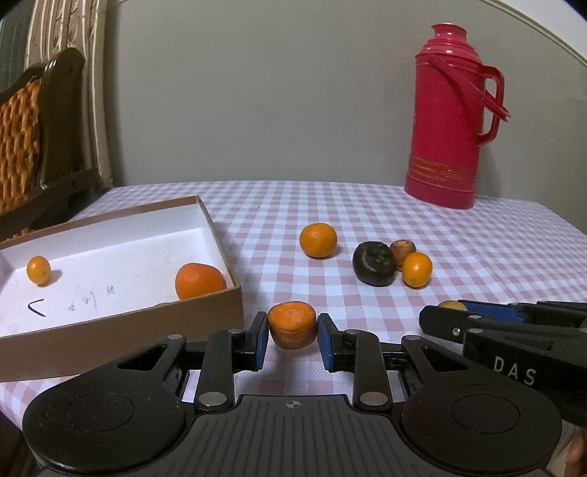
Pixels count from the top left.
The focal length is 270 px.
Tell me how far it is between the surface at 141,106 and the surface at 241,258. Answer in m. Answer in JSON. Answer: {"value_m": 0.526}
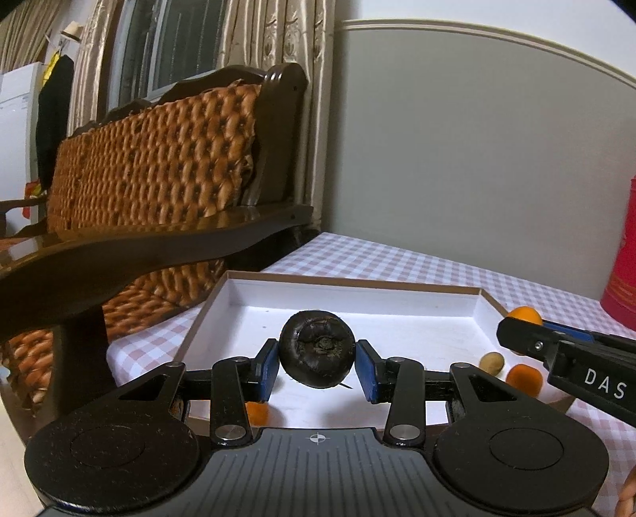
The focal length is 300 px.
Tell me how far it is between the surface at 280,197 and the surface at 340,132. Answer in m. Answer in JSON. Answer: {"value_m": 0.220}
